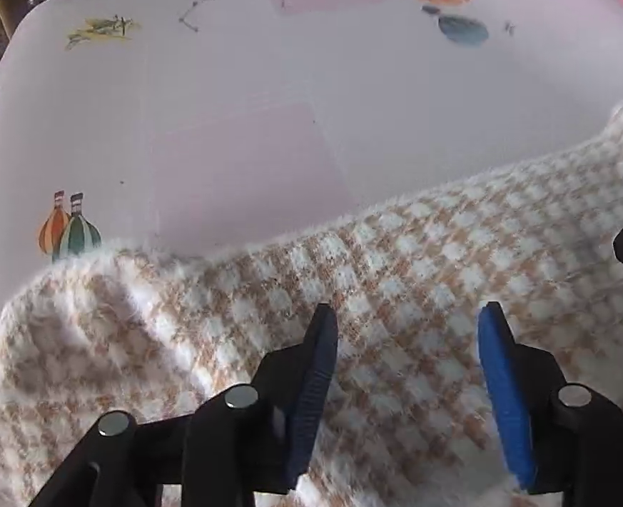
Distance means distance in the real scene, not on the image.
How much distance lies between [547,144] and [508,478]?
0.636 feet

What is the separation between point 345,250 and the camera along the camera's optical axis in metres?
0.152

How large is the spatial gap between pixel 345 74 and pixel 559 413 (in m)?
0.245

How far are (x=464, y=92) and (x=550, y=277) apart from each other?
0.162 metres

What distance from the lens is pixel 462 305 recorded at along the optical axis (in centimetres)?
13.6

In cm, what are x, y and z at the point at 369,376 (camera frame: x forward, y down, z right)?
(12.8, 3.7, 1.6)

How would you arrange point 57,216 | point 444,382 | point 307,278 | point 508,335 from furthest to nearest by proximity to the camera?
point 57,216 → point 307,278 → point 444,382 → point 508,335

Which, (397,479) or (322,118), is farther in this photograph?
(322,118)

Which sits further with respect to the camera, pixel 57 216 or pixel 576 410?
pixel 57 216

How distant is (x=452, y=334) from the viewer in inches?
5.22

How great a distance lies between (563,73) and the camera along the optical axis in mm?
257

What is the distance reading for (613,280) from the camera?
0.450ft

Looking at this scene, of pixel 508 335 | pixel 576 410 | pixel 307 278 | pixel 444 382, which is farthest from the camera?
pixel 307 278

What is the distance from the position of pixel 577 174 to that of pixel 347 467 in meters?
0.155

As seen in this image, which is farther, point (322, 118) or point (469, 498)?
point (322, 118)

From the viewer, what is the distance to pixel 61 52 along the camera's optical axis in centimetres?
28.6

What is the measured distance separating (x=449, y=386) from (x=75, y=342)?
137 mm

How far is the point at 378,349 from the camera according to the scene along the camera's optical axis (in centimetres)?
13.3

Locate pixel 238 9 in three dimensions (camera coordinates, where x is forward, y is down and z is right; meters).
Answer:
(0.309, -0.189, -0.067)

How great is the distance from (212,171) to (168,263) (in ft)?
0.296

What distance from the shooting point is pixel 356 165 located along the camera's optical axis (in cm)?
22.3

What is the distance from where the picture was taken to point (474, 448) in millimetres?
113

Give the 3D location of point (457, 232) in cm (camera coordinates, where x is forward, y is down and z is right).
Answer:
(14.9, -0.7, 5.2)
